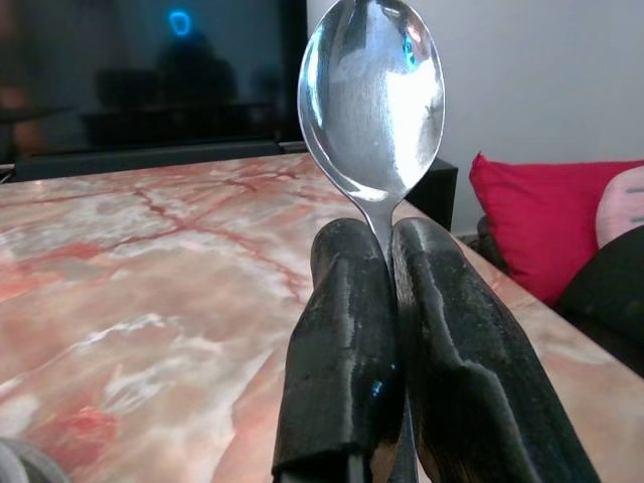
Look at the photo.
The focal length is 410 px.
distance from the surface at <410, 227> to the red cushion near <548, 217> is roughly 85 cm
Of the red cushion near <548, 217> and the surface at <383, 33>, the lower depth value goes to the surface at <383, 33>.
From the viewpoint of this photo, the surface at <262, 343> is 30 cm away.
